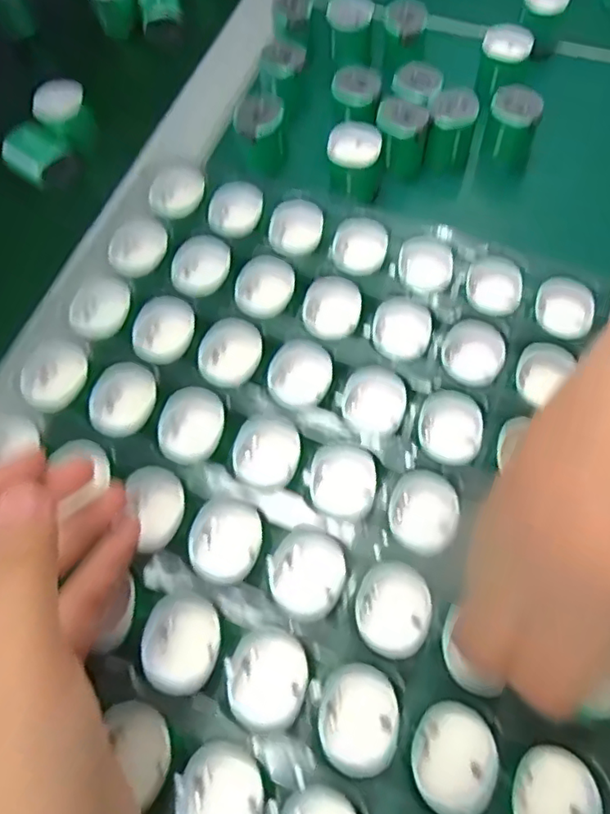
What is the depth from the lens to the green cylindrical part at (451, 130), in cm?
37.2
